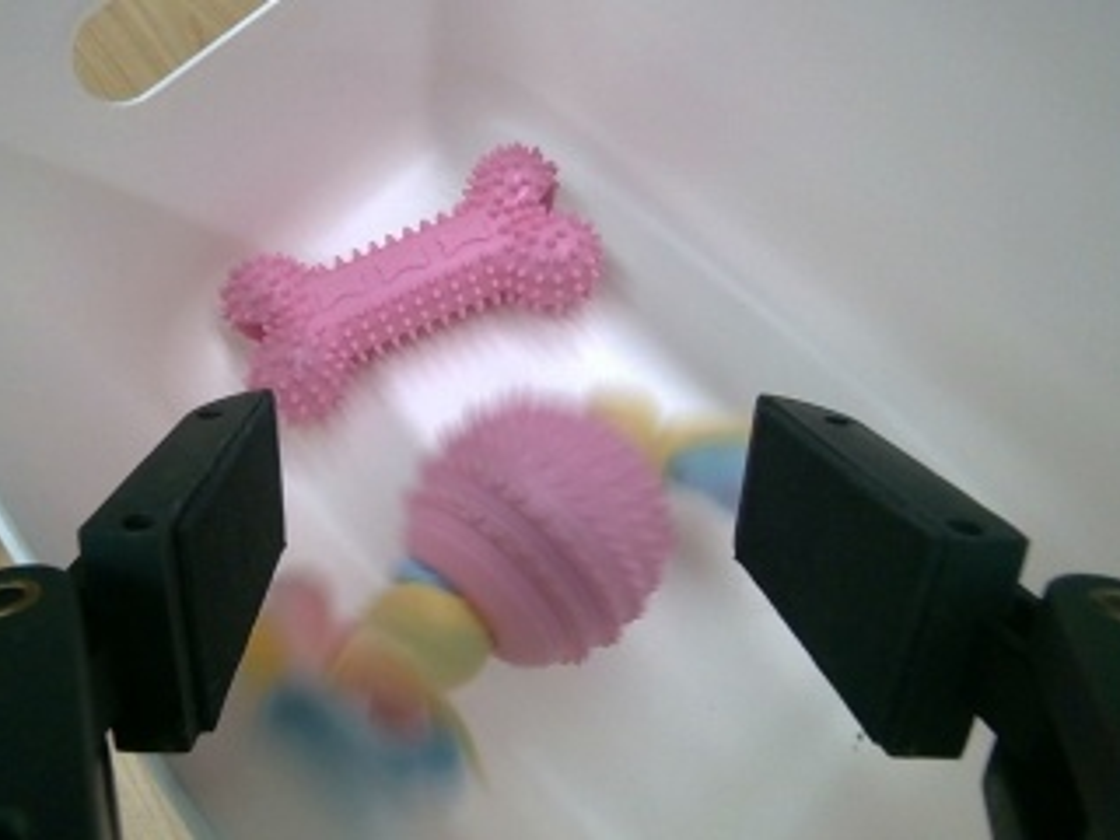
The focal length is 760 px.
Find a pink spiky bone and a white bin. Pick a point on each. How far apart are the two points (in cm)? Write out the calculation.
Pink spiky bone: pixel (505, 253), depth ≈ 23.0 cm
White bin: pixel (876, 183), depth ≈ 18.4 cm
Difference across the image ≈ 8.7 cm
Depth difference = 23.0 - 18.4 = 4.6 cm
Total distance = sqrt(difference across the image^2 + depth difference^2) = sqrt(8.7^2 + 4.6^2) = 9.8 cm
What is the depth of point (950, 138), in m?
0.162
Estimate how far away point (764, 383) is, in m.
0.231
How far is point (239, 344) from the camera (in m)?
0.251
